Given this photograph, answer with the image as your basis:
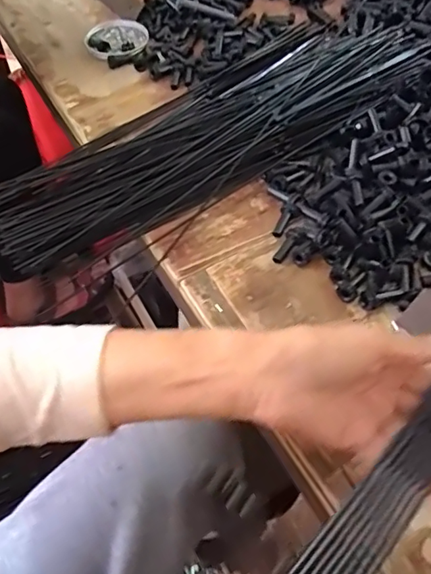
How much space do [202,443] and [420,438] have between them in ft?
0.79

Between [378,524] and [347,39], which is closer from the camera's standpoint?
[378,524]

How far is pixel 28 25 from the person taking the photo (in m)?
0.73

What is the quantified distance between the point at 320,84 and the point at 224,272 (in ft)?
0.87

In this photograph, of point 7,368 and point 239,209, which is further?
point 239,209

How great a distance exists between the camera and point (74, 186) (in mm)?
529

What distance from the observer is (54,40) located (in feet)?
2.32

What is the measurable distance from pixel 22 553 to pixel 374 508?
29.6cm

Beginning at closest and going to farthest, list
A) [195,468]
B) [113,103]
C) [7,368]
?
1. [7,368]
2. [195,468]
3. [113,103]

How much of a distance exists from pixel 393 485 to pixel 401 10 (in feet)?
2.14

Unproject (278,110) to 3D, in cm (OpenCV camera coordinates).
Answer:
(7.0, -19.8, 56.8)

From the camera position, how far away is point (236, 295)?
493 mm

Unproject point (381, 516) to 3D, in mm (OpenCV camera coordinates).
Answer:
(96, 133, 334)

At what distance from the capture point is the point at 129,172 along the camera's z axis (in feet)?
1.78

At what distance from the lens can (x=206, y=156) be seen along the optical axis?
54.6 centimetres

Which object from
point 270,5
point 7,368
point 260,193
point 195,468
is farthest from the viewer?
point 270,5

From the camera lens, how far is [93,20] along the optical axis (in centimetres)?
75.6

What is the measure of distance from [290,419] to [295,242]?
0.23 m

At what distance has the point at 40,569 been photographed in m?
0.45

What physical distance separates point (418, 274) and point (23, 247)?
14.75 inches

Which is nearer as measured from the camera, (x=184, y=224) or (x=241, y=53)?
(x=184, y=224)

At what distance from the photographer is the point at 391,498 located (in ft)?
1.10

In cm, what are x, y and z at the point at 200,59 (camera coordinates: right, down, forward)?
(-2.1, -31.1, 67.9)
